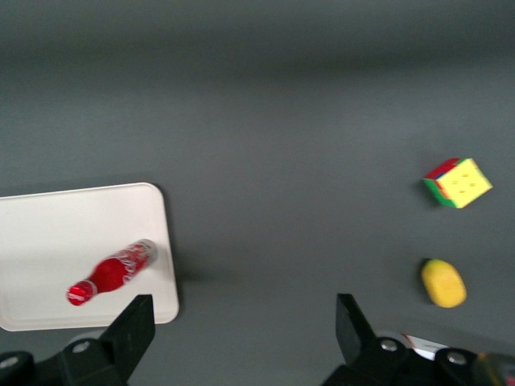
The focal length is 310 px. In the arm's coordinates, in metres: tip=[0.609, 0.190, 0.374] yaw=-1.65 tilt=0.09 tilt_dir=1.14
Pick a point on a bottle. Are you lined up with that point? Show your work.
Bottle: at (117, 269)
Where the gripper would land: (274, 201)
Error right in the picture ≈ -0.218 m
Error up in the picture ≈ -0.077 m
Picture right, in the arm's axes = (cos(yaw), sin(yaw)) = (cos(-1.65), sin(-1.65)) = (-0.079, -0.997)
Picture up, in the arm's axes = (-sin(yaw), cos(yaw)) = (0.997, -0.079)
Move = error right * picture right + error up * picture up = -0.218 * (-0.079, -0.997) + (-0.077) * (0.997, -0.079) = (-0.060, 0.223) m
New position = tip + move = (0.609, 0.190) + (-0.060, 0.223) = (0.549, 0.413) m
Distance to move = sqrt((-0.060)^2 + 0.223^2) = 0.231 m
Lined up (within 0.02 m)? 0.231 >= 0.02, so no
